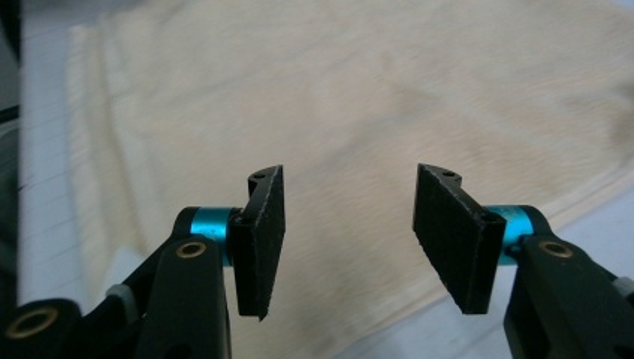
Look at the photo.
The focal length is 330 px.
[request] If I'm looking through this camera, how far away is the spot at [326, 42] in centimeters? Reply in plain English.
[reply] Looks like 25.4 cm.
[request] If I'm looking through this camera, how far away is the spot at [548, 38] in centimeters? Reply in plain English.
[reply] Looks like 24.1 cm.
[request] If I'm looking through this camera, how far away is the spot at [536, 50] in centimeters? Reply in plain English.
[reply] Looks like 23.5 cm.
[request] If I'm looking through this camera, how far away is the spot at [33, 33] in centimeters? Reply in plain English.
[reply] Looks like 30.7 cm.
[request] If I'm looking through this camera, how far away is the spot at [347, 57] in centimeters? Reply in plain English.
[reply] Looks like 24.2 cm.
